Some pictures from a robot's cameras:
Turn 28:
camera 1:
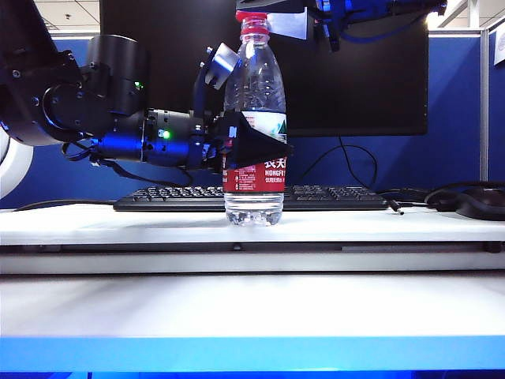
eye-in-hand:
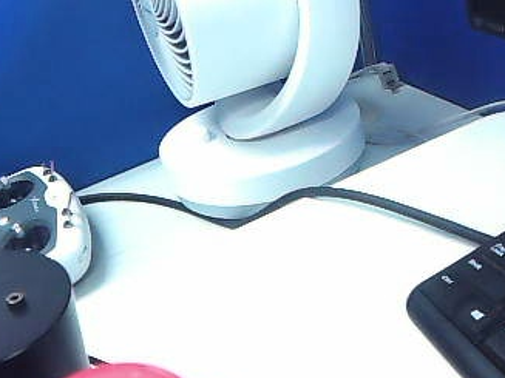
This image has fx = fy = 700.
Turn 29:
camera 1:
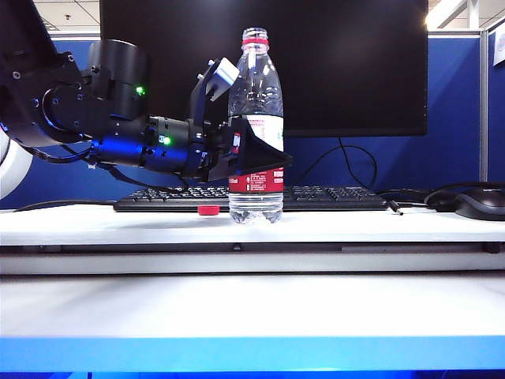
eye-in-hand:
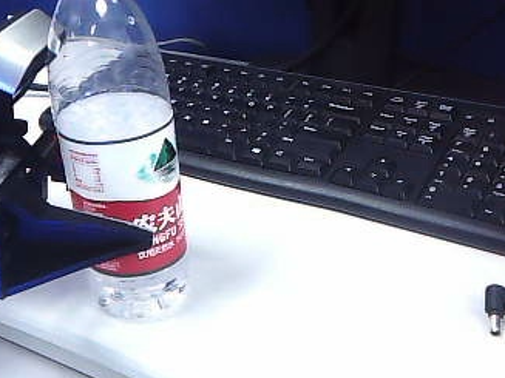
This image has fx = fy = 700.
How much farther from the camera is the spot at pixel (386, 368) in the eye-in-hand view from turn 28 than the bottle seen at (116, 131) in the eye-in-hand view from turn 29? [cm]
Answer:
6.6 cm.
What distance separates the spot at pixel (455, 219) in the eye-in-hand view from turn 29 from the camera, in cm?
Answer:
48.2 cm.
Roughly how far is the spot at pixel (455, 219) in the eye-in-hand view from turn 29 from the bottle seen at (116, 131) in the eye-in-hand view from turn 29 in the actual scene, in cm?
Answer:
24.7 cm.
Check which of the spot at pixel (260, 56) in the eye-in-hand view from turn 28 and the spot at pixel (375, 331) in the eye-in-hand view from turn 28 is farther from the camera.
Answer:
The spot at pixel (260, 56) in the eye-in-hand view from turn 28.
